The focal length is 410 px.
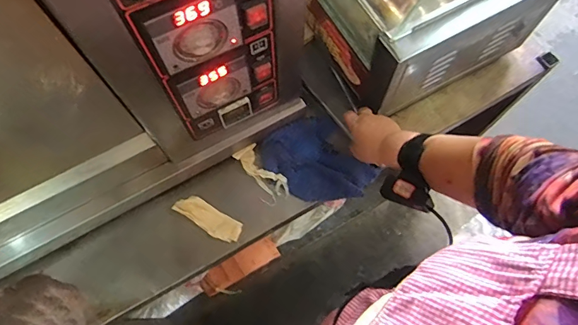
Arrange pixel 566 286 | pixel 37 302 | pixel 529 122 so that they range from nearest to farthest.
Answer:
pixel 566 286
pixel 37 302
pixel 529 122

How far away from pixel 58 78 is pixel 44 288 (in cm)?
19.8

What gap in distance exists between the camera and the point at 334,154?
734mm

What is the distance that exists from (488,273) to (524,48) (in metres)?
0.709

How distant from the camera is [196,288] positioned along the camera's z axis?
1107mm

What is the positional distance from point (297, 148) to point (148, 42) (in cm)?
37.6

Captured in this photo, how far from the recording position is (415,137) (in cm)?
57.1

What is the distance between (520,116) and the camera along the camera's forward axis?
1.588m

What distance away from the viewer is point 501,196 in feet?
1.386

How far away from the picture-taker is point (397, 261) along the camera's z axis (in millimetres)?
1376

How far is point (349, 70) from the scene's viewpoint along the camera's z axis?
0.743 m

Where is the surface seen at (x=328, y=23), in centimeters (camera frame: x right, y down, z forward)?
(7.0, -24.9, 72.9)

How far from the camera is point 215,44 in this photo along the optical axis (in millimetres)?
441

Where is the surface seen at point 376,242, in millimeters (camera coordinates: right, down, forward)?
(297, 272, 1388)

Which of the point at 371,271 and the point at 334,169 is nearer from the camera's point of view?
the point at 334,169

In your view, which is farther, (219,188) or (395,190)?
(219,188)

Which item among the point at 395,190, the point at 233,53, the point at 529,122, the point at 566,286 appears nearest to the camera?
the point at 566,286

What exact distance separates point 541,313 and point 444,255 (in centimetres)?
10.6

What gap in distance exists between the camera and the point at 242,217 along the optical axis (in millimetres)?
718

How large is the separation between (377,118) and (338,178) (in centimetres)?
13.0

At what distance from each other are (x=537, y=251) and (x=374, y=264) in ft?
3.768

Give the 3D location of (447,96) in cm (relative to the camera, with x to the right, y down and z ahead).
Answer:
(30.4, -12.7, 78.0)

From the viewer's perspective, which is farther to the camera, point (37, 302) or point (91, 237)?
point (91, 237)
